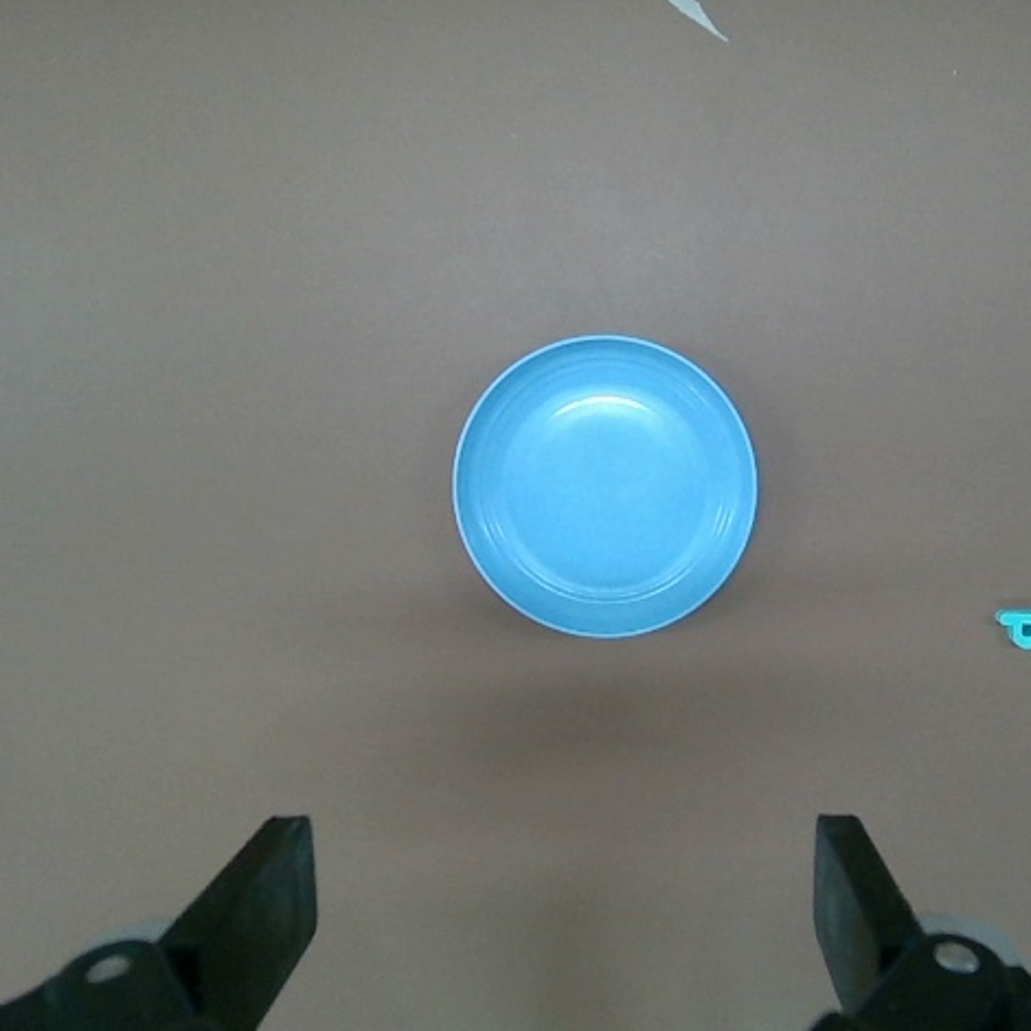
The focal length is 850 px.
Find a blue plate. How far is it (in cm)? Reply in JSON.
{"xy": [606, 461], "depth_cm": 56.6}
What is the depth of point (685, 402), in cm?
55.8
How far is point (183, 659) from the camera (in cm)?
59.3
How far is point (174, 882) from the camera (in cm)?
61.3
